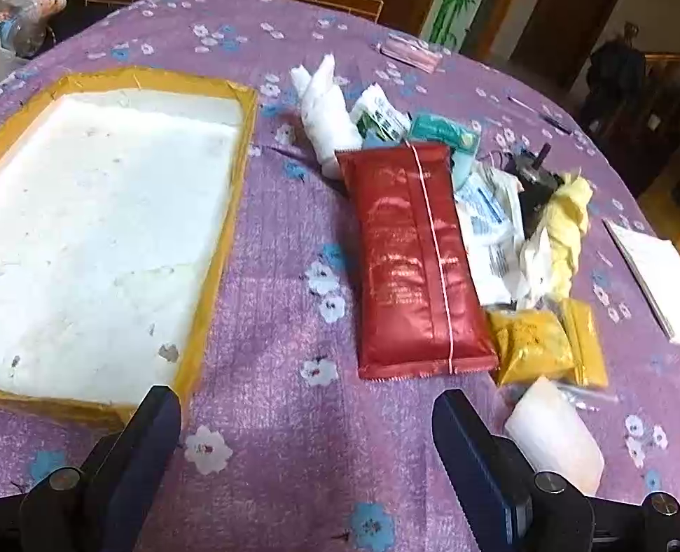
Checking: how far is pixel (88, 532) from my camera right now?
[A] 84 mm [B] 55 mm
B

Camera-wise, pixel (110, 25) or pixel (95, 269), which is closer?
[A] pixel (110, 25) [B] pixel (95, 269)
B

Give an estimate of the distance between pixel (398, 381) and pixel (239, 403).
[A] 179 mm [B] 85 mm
B

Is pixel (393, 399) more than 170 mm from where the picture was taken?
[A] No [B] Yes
B

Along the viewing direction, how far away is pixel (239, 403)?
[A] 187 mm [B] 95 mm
A

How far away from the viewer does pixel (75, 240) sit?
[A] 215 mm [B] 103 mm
A

